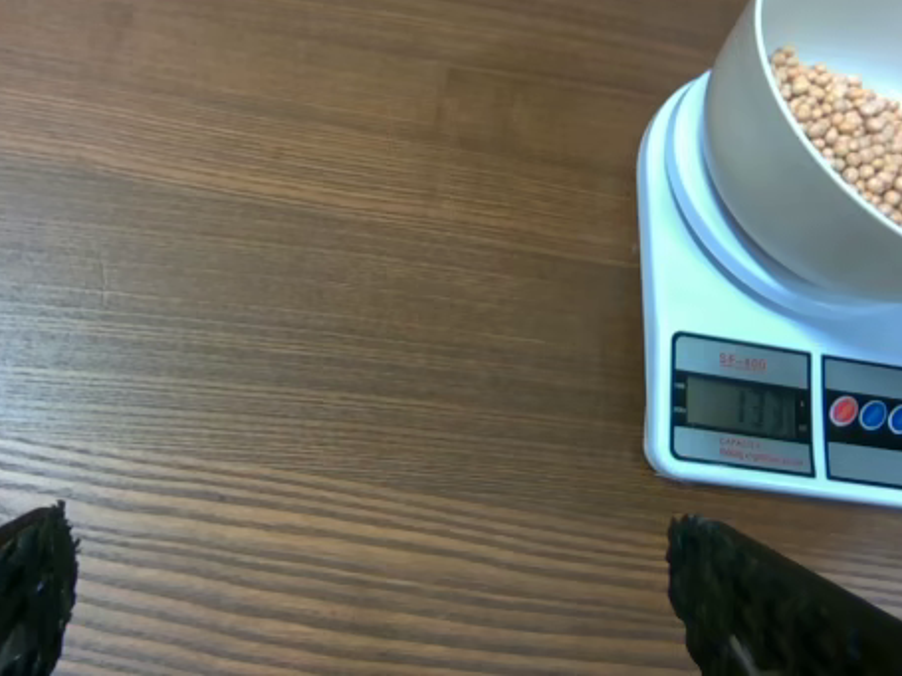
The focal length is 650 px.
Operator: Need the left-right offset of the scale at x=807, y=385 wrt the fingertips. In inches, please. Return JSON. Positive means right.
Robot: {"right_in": 7.3}
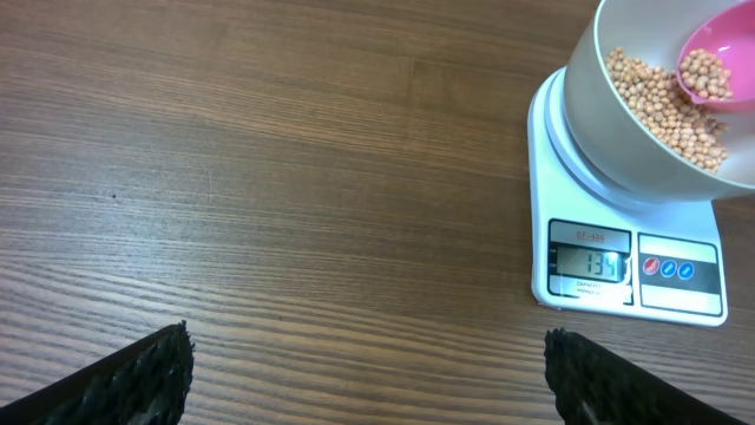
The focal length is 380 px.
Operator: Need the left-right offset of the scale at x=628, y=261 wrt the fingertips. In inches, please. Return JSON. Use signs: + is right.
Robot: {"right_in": 7.3}
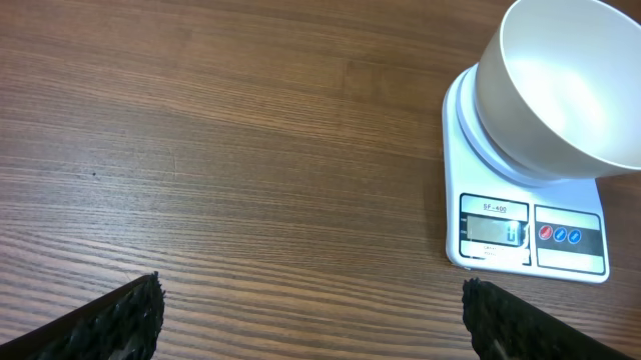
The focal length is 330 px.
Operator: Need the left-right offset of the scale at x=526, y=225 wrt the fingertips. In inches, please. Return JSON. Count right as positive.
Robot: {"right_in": 7.1}
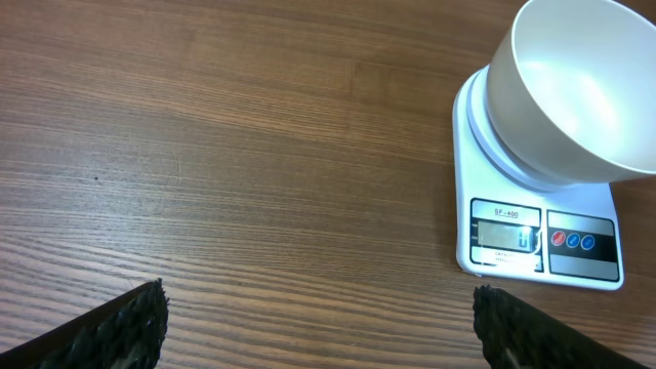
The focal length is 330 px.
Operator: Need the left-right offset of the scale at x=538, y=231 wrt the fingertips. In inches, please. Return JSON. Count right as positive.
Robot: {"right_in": 7.1}
